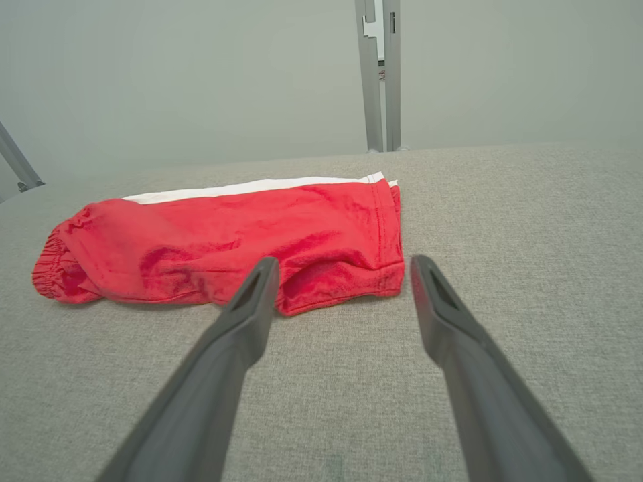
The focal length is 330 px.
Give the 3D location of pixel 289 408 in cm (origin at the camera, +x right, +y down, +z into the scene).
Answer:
(-1.8, 9.7, 19.1)

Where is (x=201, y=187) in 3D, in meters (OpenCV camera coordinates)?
(-0.152, -0.068, 0.428)

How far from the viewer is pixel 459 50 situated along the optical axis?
2.036 feet

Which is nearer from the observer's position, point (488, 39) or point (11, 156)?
point (488, 39)

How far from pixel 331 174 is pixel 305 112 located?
1.312ft

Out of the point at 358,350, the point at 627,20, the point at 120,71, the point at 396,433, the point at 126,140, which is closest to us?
the point at 396,433

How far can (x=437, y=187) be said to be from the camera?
343 millimetres

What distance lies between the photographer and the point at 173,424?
0.198 feet

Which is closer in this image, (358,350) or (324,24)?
(358,350)

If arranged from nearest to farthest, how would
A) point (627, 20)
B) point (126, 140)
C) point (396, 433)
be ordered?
point (396, 433) < point (627, 20) < point (126, 140)

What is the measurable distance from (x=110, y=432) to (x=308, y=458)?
0.406 feet

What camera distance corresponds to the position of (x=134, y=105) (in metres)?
0.798

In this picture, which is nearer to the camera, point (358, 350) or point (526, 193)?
point (358, 350)

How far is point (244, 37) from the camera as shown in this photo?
26.44 inches

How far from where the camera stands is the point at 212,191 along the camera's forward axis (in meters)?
0.370

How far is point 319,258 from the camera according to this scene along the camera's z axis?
238 mm

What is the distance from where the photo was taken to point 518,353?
19.2 centimetres

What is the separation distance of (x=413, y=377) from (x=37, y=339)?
0.952 ft

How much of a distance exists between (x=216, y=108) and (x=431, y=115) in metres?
0.486

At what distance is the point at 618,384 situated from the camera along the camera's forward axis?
0.559 feet

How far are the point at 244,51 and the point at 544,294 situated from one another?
70.8cm

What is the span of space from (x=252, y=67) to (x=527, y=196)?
24.34 inches

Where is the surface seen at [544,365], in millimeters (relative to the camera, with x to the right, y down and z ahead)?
(129, 72, 185)
